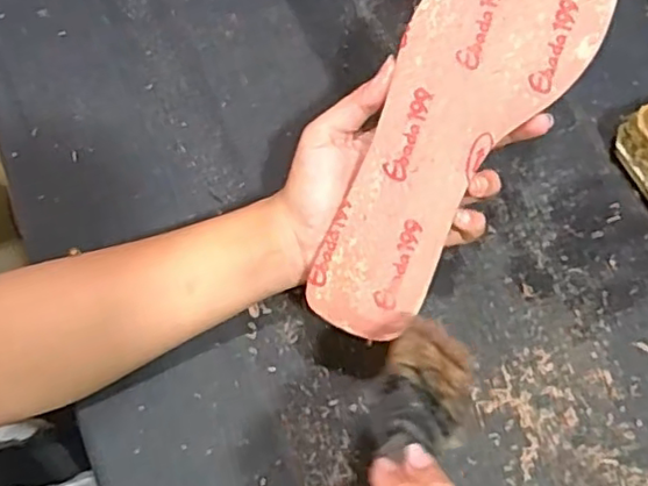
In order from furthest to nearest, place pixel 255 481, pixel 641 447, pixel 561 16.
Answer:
pixel 641 447 → pixel 255 481 → pixel 561 16

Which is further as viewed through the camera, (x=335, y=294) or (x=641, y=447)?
(x=641, y=447)

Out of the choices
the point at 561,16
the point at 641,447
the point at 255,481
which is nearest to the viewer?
the point at 561,16

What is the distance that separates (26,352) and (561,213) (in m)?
0.342

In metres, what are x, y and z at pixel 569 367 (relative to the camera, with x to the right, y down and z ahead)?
(0.153, 0.075, 0.463)

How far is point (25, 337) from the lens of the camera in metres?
0.365

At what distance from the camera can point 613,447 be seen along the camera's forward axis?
0.451 m

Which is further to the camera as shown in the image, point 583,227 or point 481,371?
point 583,227

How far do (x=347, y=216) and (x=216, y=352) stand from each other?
12.5 centimetres

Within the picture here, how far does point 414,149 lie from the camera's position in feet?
1.162

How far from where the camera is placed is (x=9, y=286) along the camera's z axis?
1.232ft

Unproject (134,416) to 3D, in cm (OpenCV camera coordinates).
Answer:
(-10.8, 9.6, 41.3)

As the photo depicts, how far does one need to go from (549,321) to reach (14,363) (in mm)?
320

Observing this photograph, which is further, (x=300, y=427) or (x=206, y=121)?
(x=206, y=121)

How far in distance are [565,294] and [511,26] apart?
203mm

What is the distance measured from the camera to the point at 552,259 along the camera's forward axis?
482 mm

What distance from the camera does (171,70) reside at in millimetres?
475

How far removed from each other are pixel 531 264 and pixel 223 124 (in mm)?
226

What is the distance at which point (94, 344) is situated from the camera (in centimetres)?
37.7

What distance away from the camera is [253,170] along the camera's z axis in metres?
0.461

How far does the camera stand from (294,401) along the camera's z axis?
0.425 meters

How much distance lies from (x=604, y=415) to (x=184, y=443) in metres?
0.251

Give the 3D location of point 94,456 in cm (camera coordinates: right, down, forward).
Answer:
(-12.8, 11.6, 40.7)
